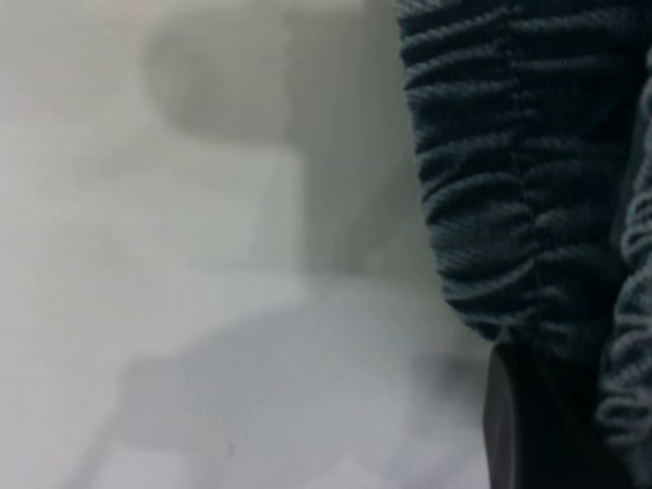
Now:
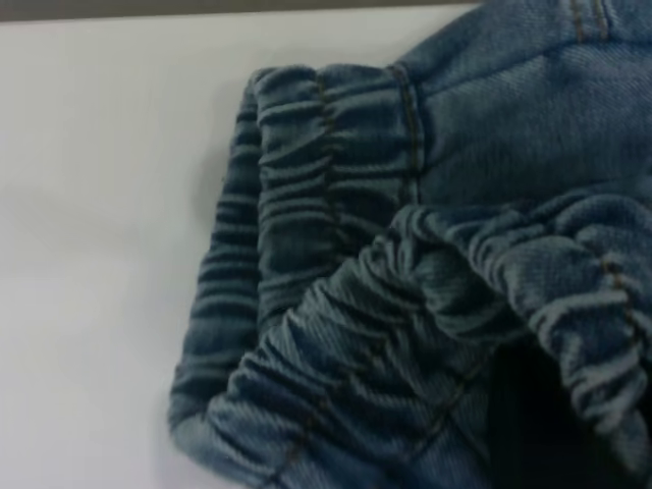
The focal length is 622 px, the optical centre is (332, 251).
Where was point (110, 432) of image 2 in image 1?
out of view
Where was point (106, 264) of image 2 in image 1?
out of view
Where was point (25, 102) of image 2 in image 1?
out of view
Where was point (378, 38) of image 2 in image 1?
out of view
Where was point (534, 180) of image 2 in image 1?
out of view
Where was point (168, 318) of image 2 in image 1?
out of view
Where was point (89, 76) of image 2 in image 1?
out of view
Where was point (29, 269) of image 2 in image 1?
out of view
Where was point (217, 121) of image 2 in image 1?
out of view
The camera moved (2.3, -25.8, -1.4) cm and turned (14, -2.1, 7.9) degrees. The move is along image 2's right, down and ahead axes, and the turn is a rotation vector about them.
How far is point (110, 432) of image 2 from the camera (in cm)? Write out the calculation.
Match in image 1: out of view, so can't triangulate
Depth ≈ 17.3 cm
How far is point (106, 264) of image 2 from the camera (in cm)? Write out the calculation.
Match in image 1: out of view, so can't triangulate
Depth ≈ 17.6 cm
